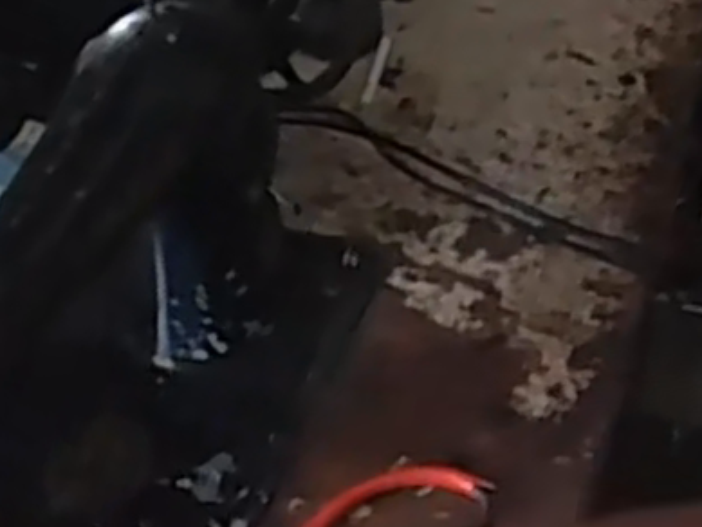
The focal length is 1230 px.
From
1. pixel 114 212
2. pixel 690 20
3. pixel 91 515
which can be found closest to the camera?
pixel 114 212

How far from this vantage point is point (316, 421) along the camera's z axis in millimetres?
642

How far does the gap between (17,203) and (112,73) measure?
9.3cm

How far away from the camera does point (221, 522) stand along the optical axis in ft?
1.97

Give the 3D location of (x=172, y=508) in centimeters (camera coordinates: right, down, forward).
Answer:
(-8.7, 11.9, 61.1)

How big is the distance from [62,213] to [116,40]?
0.388ft

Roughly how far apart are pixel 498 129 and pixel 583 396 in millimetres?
242

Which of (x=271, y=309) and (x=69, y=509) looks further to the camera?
(x=271, y=309)

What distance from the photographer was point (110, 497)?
617 mm

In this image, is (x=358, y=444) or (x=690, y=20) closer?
(x=358, y=444)

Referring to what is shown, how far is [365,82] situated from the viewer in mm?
862

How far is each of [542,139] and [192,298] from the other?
0.913ft

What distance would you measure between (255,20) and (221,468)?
0.22m

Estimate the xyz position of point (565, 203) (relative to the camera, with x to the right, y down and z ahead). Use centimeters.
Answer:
(13.3, -3.7, 75.6)

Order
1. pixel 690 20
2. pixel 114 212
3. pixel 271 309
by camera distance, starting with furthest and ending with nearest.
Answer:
pixel 690 20 > pixel 271 309 > pixel 114 212

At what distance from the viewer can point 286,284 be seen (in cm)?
69.9

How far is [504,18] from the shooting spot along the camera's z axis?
36.30 inches

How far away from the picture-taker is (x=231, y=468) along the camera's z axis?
625 millimetres

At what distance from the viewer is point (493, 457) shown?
2.029 ft

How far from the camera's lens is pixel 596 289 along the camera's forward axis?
2.297 feet

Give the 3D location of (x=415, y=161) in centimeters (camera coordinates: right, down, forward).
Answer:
(4.0, -6.3, 75.8)

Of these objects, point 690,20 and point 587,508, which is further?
point 690,20

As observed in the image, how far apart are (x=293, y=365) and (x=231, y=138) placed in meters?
0.13
